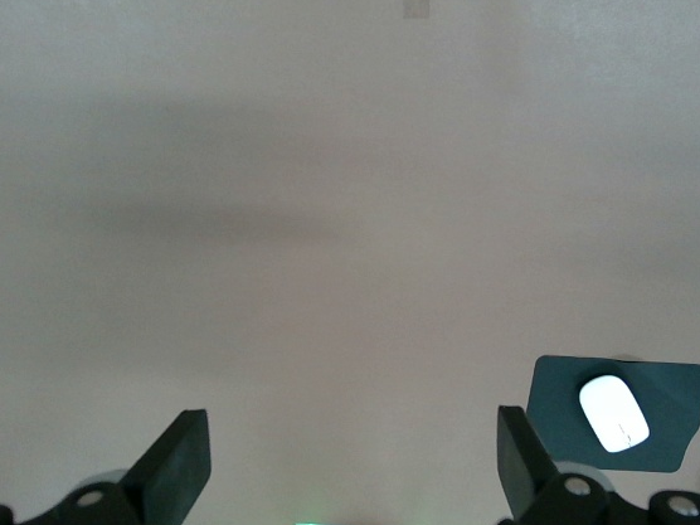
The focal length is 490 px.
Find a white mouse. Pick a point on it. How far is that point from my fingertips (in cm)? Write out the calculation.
Where the fingertips would meet: pixel (356, 416), depth ≈ 16.4 cm
White mouse: pixel (611, 408), depth ≈ 54.9 cm
Forward = object depth − fingertip depth = 54.9 − 16.4 = 38.5 cm
Right of the fingertips ≈ 26.5 cm
Down from the fingertips ≈ 13.8 cm
Distance = √(forward² + right² + down²) = √(38.5² + 26.5² + 13.8²) = 48.7 cm
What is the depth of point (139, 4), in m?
0.429
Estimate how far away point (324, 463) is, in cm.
60.5
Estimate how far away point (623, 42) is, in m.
0.439
